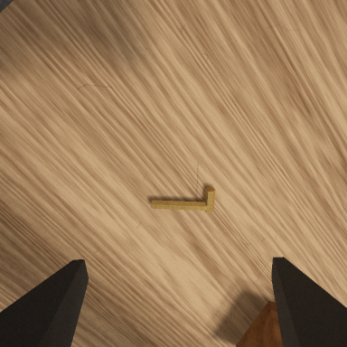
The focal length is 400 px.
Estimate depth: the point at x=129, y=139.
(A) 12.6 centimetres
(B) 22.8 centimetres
(B) 22.8 centimetres
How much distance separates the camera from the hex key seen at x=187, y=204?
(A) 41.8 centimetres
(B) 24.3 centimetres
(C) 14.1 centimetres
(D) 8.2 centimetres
(B) 24.3 centimetres
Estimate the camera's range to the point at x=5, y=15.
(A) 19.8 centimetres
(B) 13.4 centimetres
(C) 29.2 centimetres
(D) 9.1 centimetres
(A) 19.8 centimetres
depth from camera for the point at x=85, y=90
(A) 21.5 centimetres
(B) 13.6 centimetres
(A) 21.5 centimetres
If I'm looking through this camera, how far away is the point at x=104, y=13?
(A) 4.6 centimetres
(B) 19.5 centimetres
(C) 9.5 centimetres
(B) 19.5 centimetres
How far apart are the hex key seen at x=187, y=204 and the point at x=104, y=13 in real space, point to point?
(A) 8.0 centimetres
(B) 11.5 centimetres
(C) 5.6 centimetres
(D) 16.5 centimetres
(B) 11.5 centimetres
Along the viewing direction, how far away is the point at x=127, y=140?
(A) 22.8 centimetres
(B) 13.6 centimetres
(A) 22.8 centimetres
